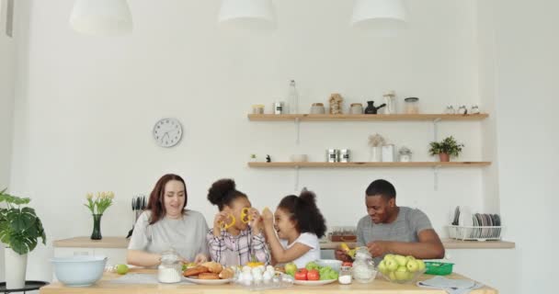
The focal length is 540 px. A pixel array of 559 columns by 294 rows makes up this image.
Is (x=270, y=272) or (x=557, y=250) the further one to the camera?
(x=557, y=250)

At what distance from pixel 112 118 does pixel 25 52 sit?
943 mm

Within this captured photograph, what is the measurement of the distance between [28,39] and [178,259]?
3271 millimetres

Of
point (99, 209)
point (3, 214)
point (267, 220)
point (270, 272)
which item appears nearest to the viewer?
point (270, 272)

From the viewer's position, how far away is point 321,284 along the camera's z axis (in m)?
2.07

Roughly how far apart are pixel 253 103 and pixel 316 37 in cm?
78

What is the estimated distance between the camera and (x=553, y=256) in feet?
13.7

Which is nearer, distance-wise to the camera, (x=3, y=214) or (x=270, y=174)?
(x=3, y=214)

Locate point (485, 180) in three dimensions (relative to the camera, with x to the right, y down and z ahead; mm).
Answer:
(1669, 271, 4387)

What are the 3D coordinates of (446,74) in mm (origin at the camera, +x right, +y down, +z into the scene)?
(1404, -607, 4566)

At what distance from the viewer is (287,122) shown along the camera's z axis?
450 centimetres

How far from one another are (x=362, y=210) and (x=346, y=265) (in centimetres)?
220

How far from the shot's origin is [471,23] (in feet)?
15.2

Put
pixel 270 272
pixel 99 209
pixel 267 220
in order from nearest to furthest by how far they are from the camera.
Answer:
pixel 270 272
pixel 267 220
pixel 99 209

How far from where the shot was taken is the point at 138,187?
14.6ft

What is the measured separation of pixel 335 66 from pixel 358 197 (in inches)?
43.5

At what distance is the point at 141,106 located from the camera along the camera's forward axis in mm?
4516

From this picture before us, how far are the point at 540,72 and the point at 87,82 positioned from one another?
3.69 m

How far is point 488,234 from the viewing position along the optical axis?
13.3 feet

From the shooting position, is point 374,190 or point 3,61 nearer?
point 374,190

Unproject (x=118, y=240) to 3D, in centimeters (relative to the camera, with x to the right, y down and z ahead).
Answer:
(-122, 71, 411)

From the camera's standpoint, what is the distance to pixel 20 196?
4.47m

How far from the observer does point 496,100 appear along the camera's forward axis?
13.9 ft
